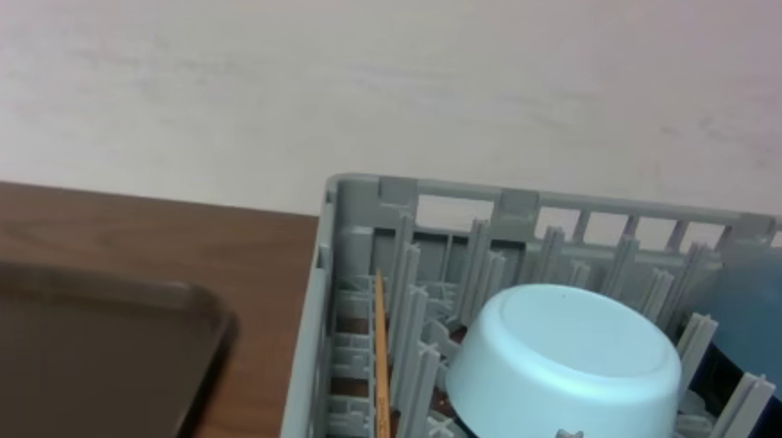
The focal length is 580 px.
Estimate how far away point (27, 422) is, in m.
0.326
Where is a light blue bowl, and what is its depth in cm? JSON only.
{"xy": [566, 363], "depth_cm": 26.2}
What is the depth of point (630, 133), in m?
0.554
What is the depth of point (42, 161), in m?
0.612
